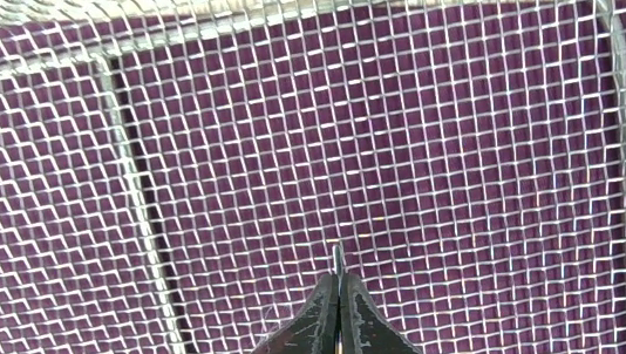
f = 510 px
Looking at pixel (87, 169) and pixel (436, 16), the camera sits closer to pixel (436, 16).
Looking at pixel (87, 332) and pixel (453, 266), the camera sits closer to pixel (453, 266).
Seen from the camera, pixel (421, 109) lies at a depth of 14.8 centimeters.
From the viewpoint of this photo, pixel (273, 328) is 16.9 centimeters away.
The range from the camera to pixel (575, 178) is 14.8 centimeters.
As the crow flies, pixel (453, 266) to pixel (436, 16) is 7.5 centimeters.
